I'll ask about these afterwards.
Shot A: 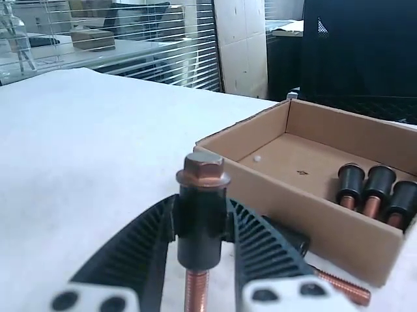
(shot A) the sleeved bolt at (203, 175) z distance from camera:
4.7 inches
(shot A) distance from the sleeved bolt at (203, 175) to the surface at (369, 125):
11.4 inches
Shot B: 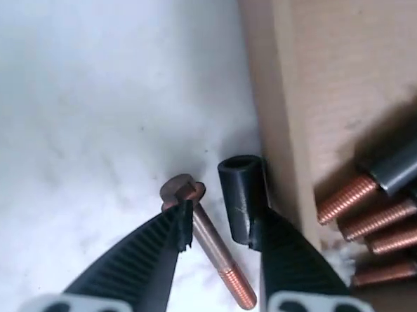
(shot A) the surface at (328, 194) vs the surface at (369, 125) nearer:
The surface at (328, 194)
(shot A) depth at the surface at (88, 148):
14.8 inches
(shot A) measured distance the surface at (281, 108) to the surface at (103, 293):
13.7 inches
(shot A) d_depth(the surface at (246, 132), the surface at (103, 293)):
10.6 inches
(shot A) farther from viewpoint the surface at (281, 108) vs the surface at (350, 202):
The surface at (281, 108)
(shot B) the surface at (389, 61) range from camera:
5.6 inches
